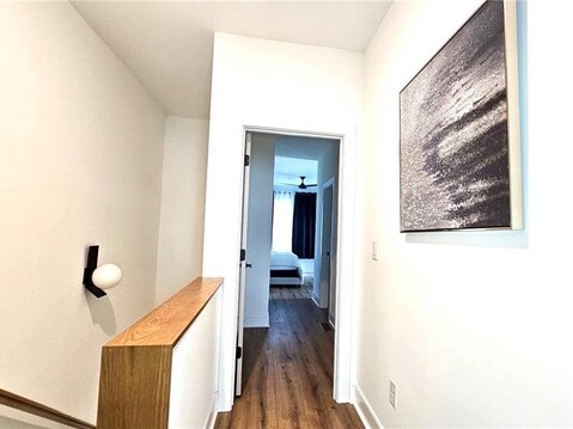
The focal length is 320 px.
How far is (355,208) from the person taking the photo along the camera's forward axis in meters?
2.32

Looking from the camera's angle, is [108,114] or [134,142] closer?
[108,114]

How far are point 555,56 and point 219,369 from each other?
7.74 ft

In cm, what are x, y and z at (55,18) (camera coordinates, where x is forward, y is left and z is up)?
(200, 135, 116)

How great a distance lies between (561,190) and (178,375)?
52.2 inches

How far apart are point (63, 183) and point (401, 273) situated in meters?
2.16

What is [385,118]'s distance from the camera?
74.7 inches

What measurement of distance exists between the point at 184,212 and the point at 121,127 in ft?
4.45

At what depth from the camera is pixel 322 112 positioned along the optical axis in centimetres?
232

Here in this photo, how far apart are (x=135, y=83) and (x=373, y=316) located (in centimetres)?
296

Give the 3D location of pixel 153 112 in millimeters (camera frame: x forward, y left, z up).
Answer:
(3636, 1441, 1123)

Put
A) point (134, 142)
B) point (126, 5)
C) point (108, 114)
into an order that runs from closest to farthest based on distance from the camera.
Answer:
point (126, 5), point (108, 114), point (134, 142)

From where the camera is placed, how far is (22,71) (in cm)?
179

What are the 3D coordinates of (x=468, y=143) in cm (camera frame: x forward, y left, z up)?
(103, -63, 24)

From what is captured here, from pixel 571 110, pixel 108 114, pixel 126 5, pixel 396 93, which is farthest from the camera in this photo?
pixel 108 114

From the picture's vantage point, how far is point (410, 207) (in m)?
1.45

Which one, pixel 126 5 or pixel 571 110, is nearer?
pixel 571 110

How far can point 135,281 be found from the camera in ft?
10.8

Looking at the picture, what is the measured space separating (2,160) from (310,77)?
1.86 metres

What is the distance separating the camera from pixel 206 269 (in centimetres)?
222

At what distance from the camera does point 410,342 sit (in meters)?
1.50

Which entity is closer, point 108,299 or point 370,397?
point 370,397

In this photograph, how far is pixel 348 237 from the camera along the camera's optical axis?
7.60 feet
